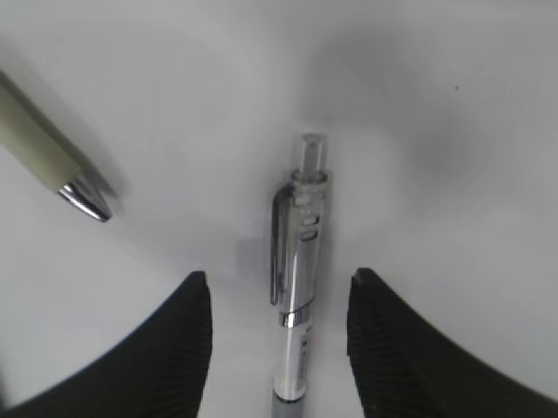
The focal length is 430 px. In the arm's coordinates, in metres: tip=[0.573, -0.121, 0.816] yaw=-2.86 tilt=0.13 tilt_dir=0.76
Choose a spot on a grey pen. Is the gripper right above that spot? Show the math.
Grey pen: pixel (296, 260)
Spot straight below the gripper: (281, 249)
Gap right in the picture ≈ 0.005 m
Gap up in the picture ≈ -0.004 m
Picture right, in the arm's axes = (cos(yaw), sin(yaw)) = (cos(-2.86), sin(-2.86)) = (-0.961, -0.278)
Picture up, in the arm's axes = (-sin(yaw), cos(yaw)) = (0.278, -0.961)
Move = gap right * picture right + gap up * picture up = 0.005 * (-0.961, -0.278) + (-0.004) * (0.278, -0.961) = (-0.006, 0.002) m
Target = tip + move = (0.573, -0.121) + (-0.006, 0.002) = (0.567, -0.119) m
Length of the move = sqrt((-0.006)^2 + 0.002^2) = 0.006 m
Lined up (within 0.02 m)? 0.006 < 0.02, so yes
